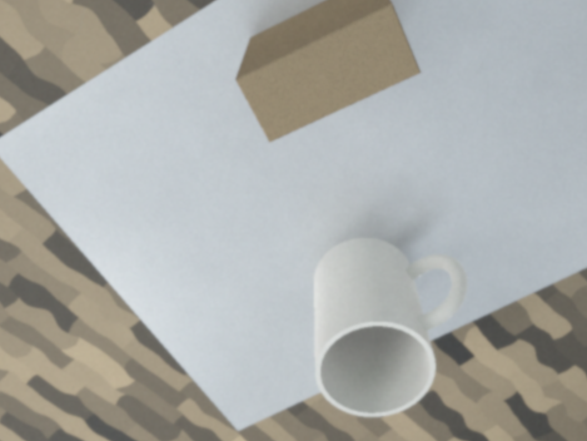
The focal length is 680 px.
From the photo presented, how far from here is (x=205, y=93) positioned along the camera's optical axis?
0.436 metres

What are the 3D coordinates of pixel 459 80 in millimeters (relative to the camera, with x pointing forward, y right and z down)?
(428, 106, -89)

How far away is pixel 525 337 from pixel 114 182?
327 mm

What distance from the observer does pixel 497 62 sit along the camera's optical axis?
16.63 inches

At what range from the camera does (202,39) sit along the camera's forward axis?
0.421 metres

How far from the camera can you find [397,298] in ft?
1.370

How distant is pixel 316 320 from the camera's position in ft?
1.452

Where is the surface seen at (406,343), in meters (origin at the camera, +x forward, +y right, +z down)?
(0.463, 0.077, 0.085)

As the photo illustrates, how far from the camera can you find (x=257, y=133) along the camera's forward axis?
44.8 cm

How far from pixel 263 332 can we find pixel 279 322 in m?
0.016

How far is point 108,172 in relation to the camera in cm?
46.3

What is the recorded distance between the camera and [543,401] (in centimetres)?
54.9

